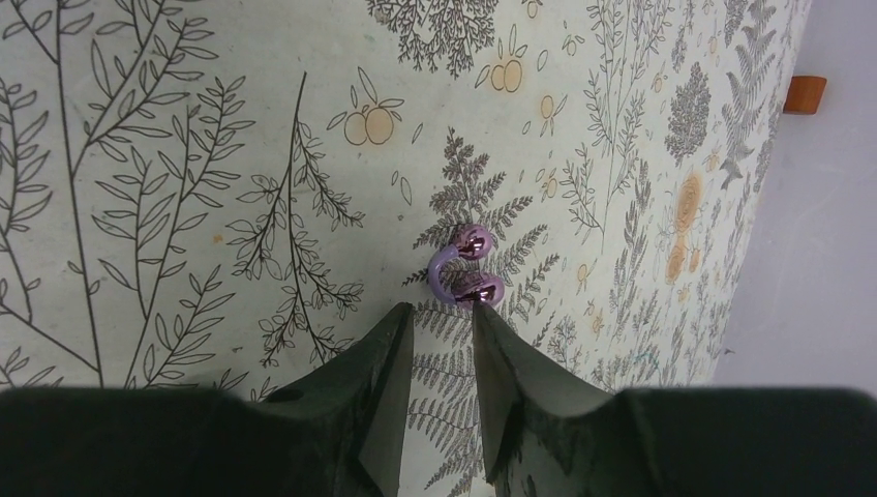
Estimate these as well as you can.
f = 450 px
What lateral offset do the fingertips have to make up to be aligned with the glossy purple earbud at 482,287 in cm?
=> Right by 1.5 cm
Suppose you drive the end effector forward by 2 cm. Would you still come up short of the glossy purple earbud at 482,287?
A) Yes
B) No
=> B) No
